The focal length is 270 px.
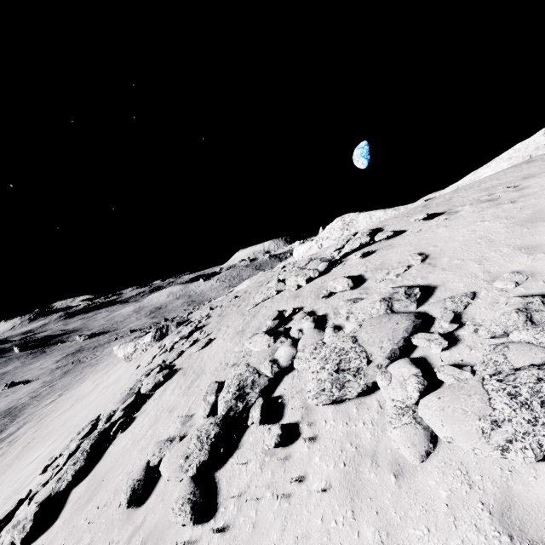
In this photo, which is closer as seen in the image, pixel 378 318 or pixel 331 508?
pixel 331 508

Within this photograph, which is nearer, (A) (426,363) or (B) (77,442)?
(A) (426,363)

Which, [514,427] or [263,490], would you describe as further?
[263,490]

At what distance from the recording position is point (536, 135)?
13648 mm

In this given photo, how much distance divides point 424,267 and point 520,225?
240cm

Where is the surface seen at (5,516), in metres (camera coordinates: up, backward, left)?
(-9.28, -10.37, 10.16)

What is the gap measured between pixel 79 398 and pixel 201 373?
87.6ft

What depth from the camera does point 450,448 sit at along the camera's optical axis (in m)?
4.01

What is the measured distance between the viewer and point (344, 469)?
182 inches

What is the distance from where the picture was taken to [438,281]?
709cm

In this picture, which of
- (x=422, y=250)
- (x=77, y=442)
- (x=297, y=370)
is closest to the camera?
(x=297, y=370)

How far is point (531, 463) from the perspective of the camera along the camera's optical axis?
11.1 ft

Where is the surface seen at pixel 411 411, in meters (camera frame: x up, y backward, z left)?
(-2.36, -4.62, -2.36)

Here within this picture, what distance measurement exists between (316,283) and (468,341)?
23.9 ft

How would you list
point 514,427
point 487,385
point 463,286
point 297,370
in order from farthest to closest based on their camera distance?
point 297,370
point 463,286
point 487,385
point 514,427

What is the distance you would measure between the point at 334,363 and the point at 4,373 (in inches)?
4264

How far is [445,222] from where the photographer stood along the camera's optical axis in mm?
9906

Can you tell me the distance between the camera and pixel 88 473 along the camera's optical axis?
31.2ft

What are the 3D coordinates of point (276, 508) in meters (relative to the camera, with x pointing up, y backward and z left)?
(-4.16, -4.79, -0.07)

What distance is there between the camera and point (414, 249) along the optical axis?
9156 millimetres

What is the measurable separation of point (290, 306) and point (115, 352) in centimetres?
2961

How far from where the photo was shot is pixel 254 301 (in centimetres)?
1719

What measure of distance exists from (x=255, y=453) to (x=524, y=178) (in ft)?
40.8
